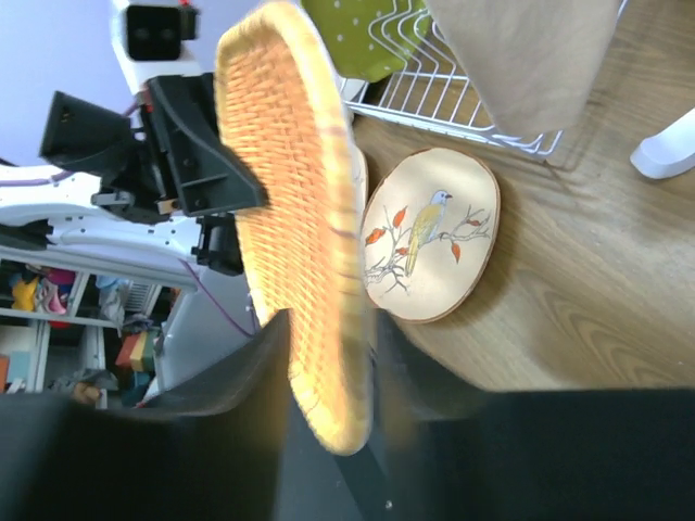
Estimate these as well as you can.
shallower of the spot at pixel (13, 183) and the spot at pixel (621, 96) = The spot at pixel (621, 96)
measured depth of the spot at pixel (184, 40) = 312 millimeters
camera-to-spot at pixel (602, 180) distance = 357 millimeters
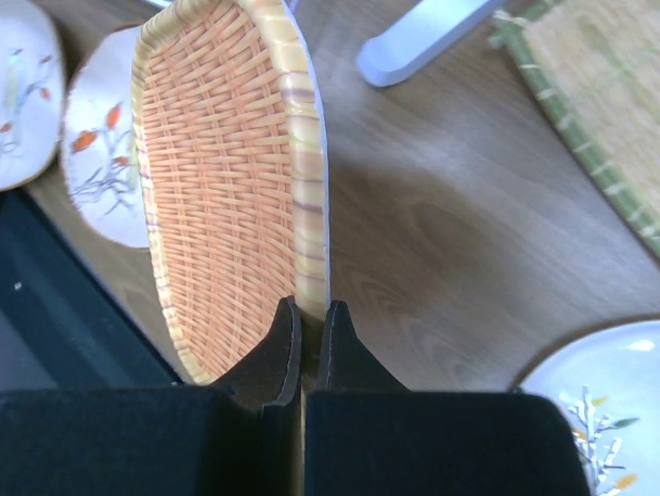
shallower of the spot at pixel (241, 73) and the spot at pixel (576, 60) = The spot at pixel (241, 73)
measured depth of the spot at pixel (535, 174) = 271 millimeters
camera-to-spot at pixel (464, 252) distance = 290 millimeters
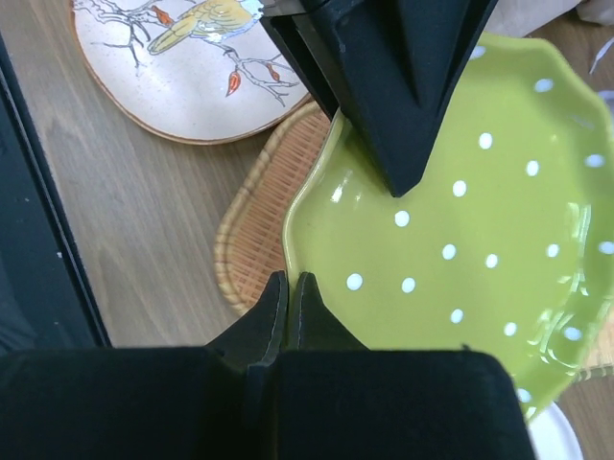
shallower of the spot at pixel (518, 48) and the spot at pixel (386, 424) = The spot at pixel (386, 424)
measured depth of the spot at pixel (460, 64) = 125 millimeters
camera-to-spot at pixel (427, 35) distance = 115 millimeters
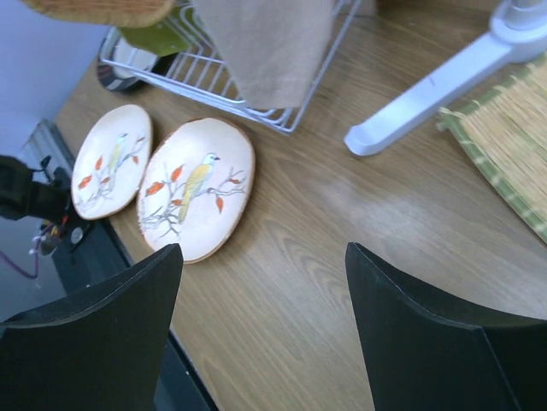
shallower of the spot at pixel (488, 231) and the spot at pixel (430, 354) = The spot at pixel (430, 354)
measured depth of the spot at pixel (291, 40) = 239 millimeters
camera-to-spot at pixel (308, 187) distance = 379 millimeters
